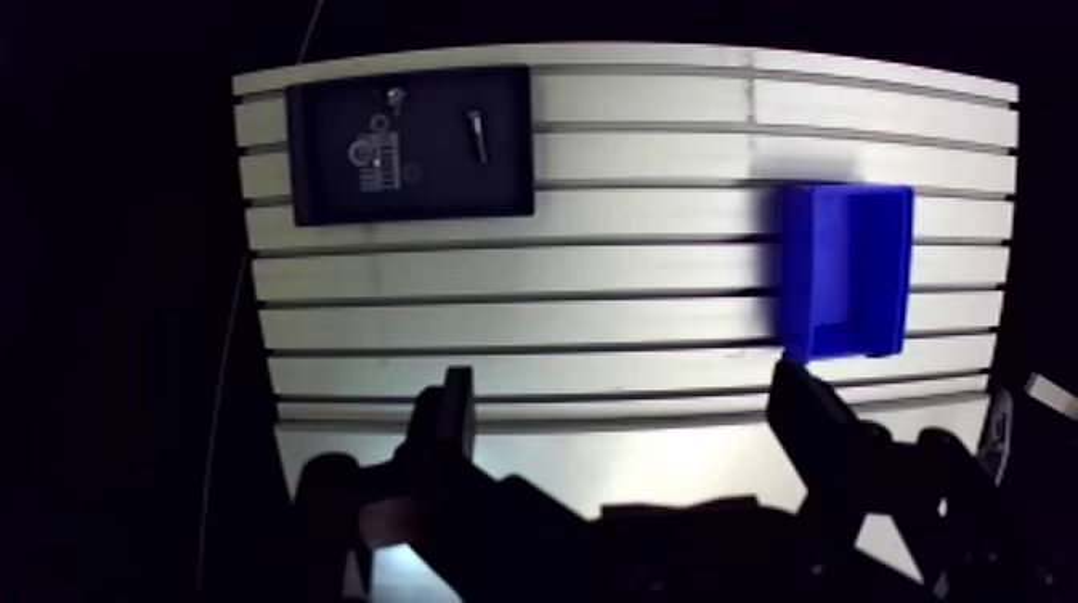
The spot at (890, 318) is 58 mm above the table.
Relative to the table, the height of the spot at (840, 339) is 23 mm.
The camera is 532 mm above the table.
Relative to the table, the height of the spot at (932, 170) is 0 mm.
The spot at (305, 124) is 25 mm above the table.
